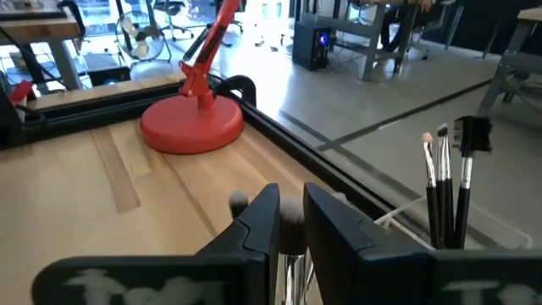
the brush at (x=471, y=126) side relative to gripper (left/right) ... right
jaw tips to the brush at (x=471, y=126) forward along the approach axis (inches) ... 3.1
